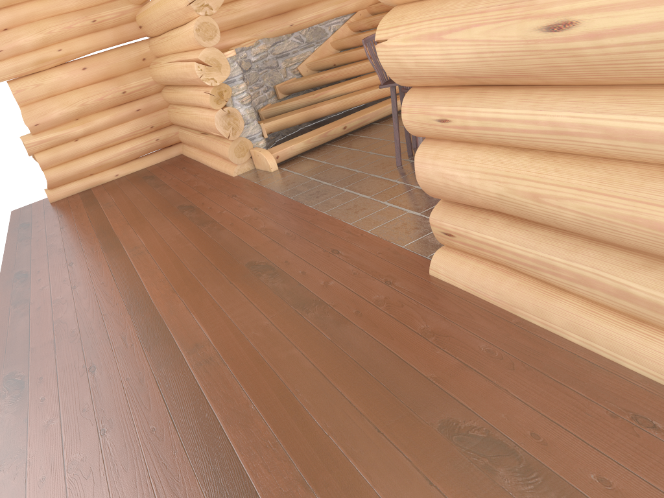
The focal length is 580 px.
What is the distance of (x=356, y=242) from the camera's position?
4562 millimetres

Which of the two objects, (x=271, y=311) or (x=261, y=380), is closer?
(x=261, y=380)

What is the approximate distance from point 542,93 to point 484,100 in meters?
0.34

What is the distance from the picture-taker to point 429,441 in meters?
2.45

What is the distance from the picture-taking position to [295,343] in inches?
136

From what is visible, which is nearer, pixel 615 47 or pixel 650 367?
pixel 615 47

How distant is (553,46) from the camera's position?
7.24 feet

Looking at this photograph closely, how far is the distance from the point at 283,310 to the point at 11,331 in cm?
263

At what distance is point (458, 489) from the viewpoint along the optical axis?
2.19 m

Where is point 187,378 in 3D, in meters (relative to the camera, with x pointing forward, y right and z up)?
(3.45, -0.86, -0.78)

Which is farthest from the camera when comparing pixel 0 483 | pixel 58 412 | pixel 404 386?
pixel 58 412

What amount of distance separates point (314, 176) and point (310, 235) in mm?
1771

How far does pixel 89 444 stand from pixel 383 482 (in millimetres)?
1722

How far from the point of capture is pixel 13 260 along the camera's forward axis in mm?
6942

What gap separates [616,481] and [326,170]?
16.6 feet

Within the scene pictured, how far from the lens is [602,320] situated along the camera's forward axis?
2.63 meters

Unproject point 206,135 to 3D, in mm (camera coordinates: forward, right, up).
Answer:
(8641, -1885, 1710)

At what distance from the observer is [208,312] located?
418 cm

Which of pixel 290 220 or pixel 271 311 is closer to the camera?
pixel 271 311

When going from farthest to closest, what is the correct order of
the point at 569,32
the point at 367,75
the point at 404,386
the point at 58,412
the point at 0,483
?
the point at 367,75, the point at 58,412, the point at 0,483, the point at 404,386, the point at 569,32

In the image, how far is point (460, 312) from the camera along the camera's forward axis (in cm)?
327

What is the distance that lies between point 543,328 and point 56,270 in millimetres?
5135

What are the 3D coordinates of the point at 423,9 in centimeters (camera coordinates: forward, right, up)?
(294, 47, 123)
